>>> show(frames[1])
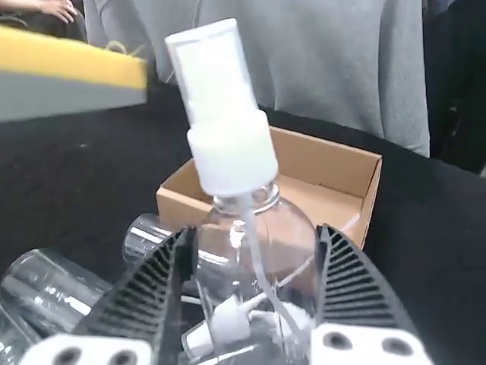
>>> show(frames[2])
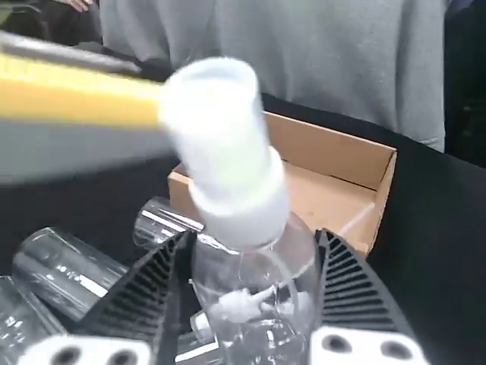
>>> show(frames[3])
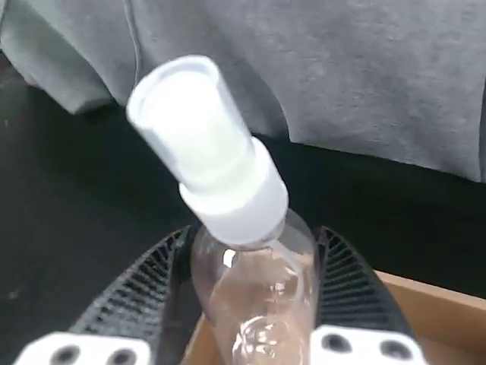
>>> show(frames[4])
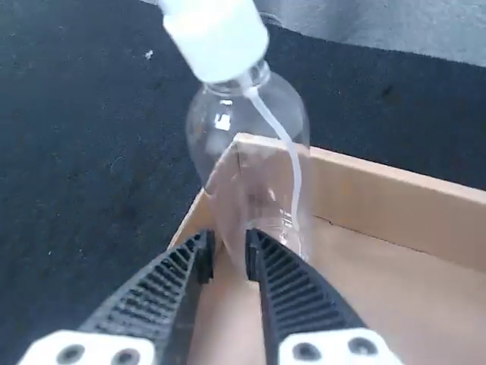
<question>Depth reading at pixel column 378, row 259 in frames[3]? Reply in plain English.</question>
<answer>Looking through the camera, pixel column 378, row 259 in frames[3] is about 24.8 cm away.</answer>
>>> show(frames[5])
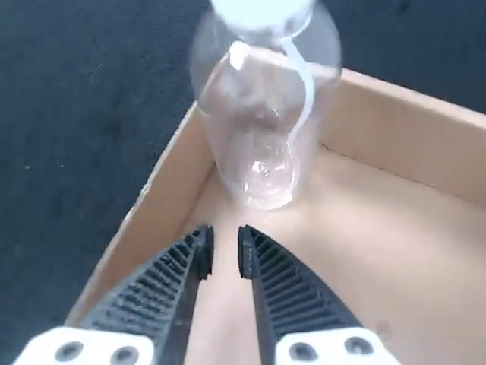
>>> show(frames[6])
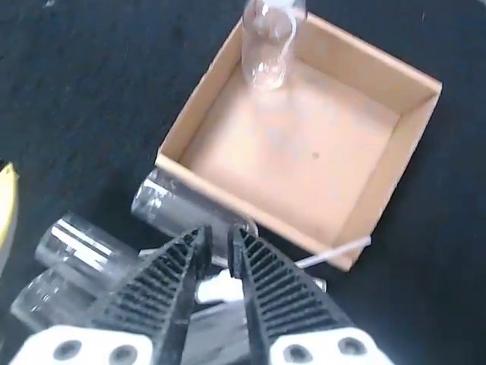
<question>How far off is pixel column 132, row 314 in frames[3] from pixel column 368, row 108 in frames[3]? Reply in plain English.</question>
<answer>Pixel column 132, row 314 in frames[3] lies at a distance from pixel column 368, row 108 in frames[3] of about 23.5 cm.</answer>
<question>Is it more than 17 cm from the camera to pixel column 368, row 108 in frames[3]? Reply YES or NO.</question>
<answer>YES</answer>
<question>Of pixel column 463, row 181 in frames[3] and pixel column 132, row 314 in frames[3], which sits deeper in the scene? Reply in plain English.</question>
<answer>Of the two, pixel column 463, row 181 in frames[3] and pixel column 132, row 314 in frames[3], the farther is pixel column 463, row 181 in frames[3].</answer>
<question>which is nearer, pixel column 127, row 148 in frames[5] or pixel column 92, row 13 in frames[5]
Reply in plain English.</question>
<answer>Checking pixel column 127, row 148 in frames[5] against pixel column 92, row 13 in frames[5], the one with less depth is pixel column 127, row 148 in frames[5].</answer>
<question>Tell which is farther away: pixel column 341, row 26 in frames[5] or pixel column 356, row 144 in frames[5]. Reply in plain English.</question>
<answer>Seen from the camera, of pixel column 341, row 26 in frames[5] and pixel column 356, row 144 in frames[5] the further one is pixel column 341, row 26 in frames[5].</answer>
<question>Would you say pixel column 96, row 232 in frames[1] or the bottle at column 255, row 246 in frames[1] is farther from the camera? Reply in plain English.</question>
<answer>Comparing the bottle at column 255, row 246 in frames[1] and pixel column 96, row 232 in frames[1], the more distant object is pixel column 96, row 232 in frames[1].</answer>
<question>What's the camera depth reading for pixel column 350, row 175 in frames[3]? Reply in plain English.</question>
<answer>From the lens, pixel column 350, row 175 in frames[3] is about 29.9 cm away.</answer>
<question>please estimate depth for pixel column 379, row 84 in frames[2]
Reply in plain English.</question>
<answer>The camera depth at pixel column 379, row 84 in frames[2] is 43.4 cm.</answer>
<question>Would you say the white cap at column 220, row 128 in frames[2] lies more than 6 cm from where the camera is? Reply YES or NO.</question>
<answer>YES</answer>
